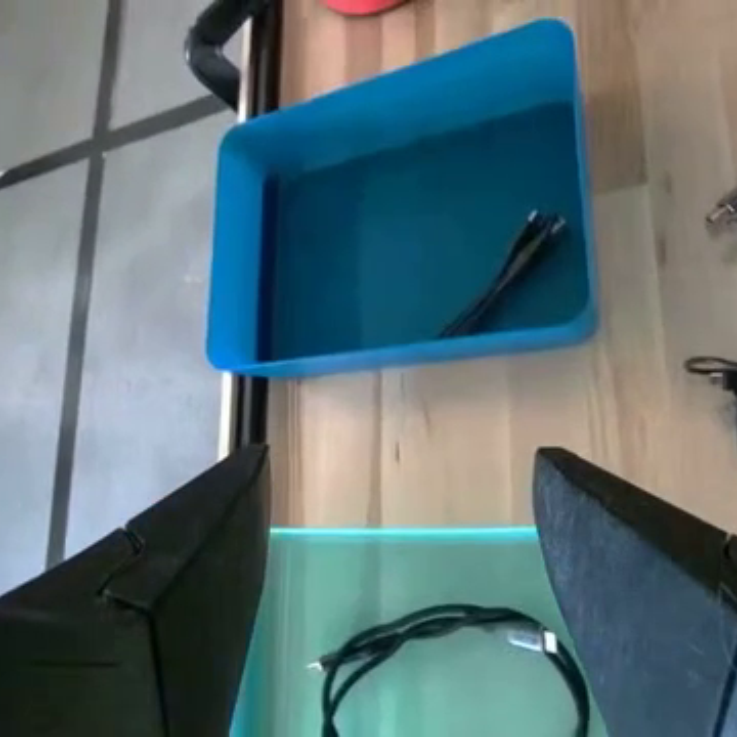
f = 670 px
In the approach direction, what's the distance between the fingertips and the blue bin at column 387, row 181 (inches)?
16.4 inches

